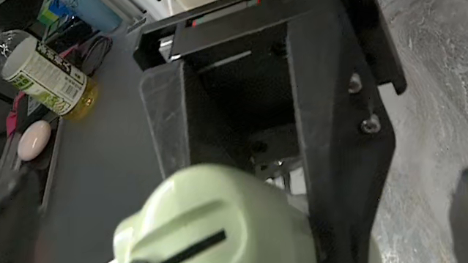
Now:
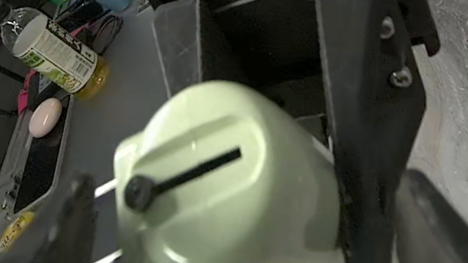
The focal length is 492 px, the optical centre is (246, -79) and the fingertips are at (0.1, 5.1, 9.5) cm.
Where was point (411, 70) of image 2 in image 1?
[380, 117]
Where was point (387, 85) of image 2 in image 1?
[358, 132]
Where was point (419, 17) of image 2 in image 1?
[386, 63]
